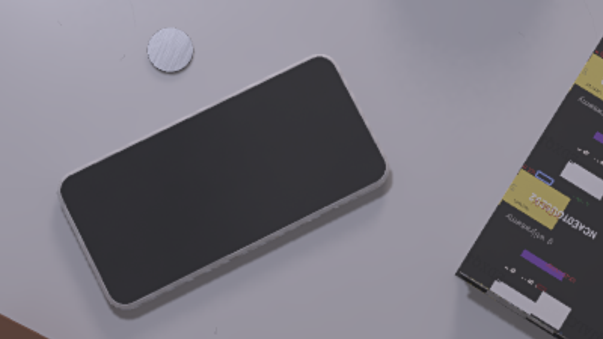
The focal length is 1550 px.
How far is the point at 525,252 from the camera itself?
74.5 centimetres

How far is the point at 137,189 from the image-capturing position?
756 millimetres

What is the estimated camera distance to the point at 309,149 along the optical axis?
0.76 m

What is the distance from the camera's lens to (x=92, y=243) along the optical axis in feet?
2.46

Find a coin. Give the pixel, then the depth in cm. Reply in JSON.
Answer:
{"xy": [169, 50], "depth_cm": 77.7}

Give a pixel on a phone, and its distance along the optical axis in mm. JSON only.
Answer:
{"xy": [222, 181], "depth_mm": 758}

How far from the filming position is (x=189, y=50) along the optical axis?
777 millimetres

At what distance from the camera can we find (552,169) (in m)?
0.75
